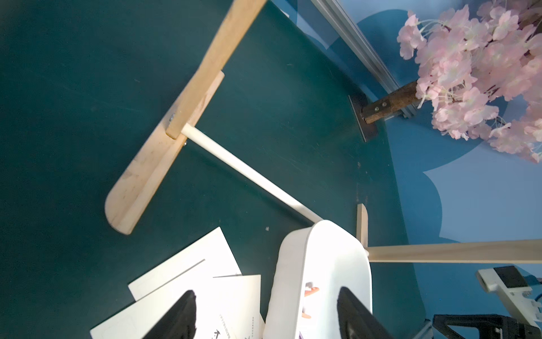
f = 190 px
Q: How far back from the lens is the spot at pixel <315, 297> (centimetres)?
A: 29.7
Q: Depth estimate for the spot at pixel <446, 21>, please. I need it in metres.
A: 0.304
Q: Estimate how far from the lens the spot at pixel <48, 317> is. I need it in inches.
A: 5.2
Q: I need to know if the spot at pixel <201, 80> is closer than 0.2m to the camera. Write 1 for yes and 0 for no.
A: 1
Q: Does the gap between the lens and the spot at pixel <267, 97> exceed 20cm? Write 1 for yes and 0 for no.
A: 1
